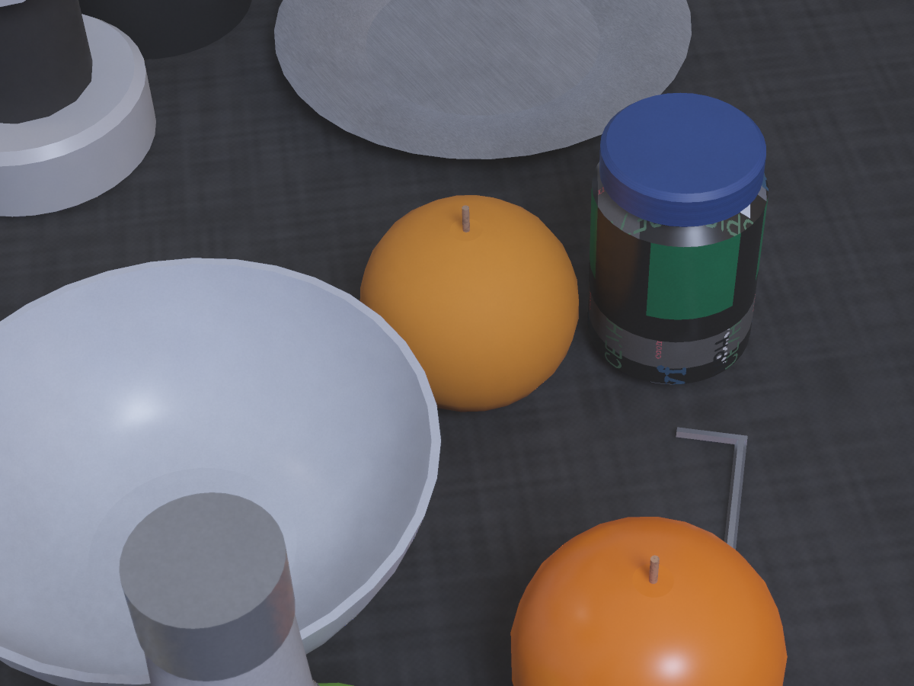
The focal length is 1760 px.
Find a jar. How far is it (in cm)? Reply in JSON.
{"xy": [675, 237], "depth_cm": 59.0}
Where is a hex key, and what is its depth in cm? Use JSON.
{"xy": [735, 473], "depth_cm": 61.5}
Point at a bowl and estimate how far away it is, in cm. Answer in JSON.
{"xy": [192, 418], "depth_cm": 63.1}
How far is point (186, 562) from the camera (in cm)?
31.6
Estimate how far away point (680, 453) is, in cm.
62.6
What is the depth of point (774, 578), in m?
0.59
